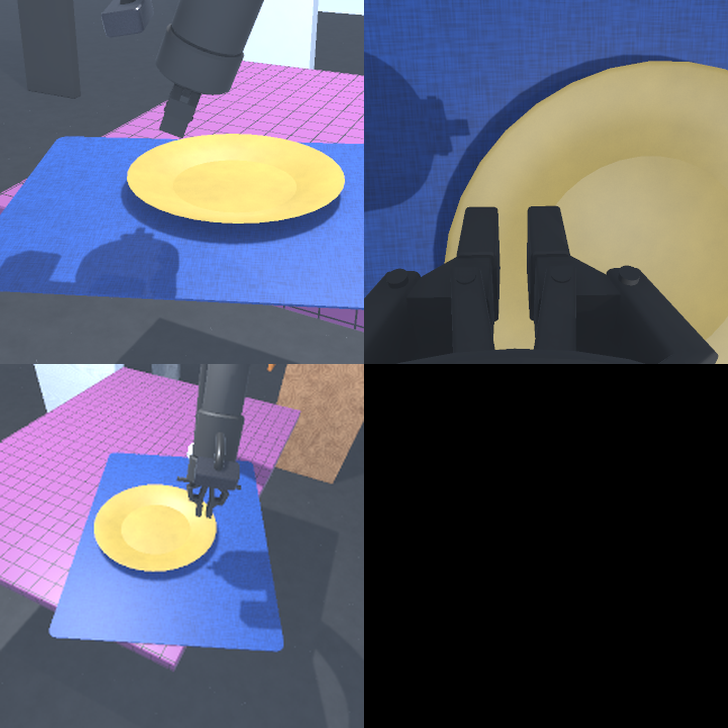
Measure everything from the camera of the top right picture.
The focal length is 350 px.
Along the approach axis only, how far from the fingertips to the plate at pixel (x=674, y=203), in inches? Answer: Approx. 3.9 in
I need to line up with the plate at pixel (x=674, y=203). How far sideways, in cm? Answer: Right 10.5 cm
